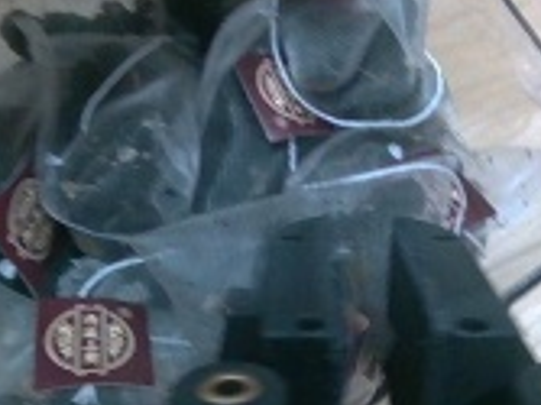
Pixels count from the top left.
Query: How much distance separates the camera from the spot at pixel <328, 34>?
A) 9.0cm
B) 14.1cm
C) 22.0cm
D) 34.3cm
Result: B)
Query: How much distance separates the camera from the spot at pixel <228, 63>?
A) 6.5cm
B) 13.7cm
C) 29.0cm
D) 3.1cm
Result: B)
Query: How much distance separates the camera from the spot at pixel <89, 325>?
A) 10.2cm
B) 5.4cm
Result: A)
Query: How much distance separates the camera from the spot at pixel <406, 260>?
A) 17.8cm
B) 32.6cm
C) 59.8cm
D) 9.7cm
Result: D)
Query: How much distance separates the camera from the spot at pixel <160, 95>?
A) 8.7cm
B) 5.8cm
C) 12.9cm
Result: C)
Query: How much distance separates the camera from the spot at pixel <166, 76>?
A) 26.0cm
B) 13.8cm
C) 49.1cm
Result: B)
